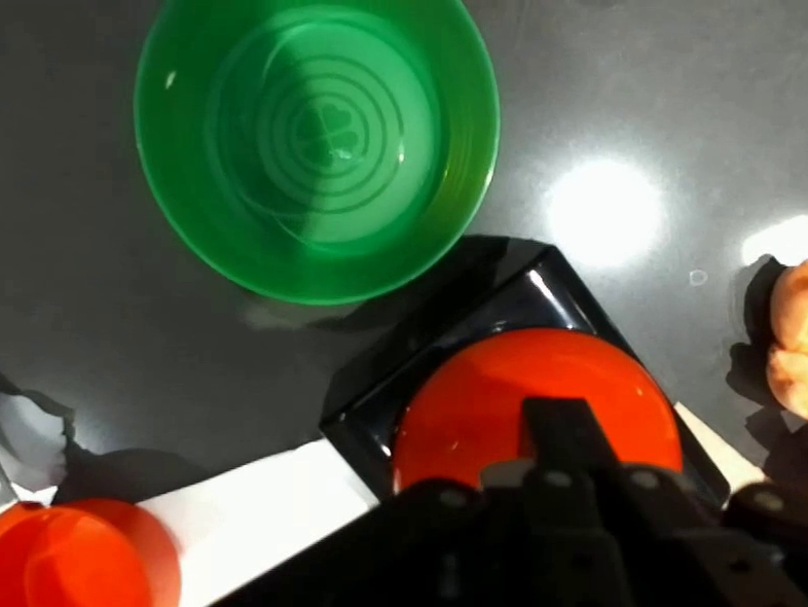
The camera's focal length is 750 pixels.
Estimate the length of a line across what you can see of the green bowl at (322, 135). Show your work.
Real size: about 11.9 cm
Edges: (139, 152), (497, 152)
Size in pixels = 497 - 139 = 358 px
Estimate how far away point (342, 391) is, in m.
0.319
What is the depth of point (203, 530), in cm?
32.9
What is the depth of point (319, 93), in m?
0.288
